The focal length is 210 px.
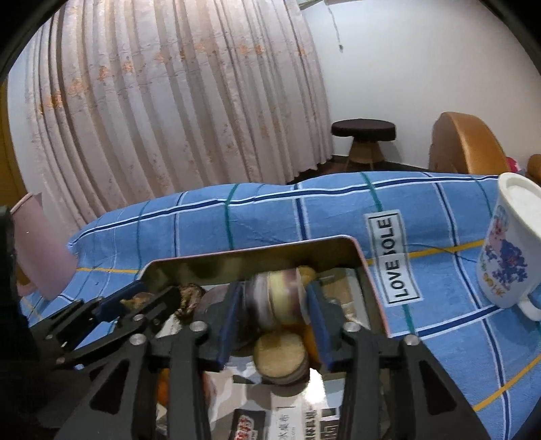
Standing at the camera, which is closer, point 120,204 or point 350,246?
point 350,246

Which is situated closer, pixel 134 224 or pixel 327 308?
pixel 327 308

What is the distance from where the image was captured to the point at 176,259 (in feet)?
0.589

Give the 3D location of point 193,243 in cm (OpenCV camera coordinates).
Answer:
(-9.1, 1.2, 22.6)

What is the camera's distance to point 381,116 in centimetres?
170.9

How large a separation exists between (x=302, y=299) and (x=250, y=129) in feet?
4.664

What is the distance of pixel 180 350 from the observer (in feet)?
0.196

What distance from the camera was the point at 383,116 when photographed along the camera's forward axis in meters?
1.694

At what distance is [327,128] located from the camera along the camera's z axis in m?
2.031

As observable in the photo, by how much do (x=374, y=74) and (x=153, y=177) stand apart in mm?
2170

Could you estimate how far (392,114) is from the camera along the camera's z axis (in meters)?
1.622

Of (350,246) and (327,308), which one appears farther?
(350,246)

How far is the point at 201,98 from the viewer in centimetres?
100.2

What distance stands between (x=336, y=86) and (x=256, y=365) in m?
2.446

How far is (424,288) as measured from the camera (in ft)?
0.472

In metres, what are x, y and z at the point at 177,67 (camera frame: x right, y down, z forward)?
(-0.542, -0.936, 0.800)

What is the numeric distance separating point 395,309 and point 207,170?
1.253 m

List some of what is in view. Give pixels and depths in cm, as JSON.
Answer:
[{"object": "blurred purple-and-cream fruit", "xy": [276, 301], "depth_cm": 10.6}]
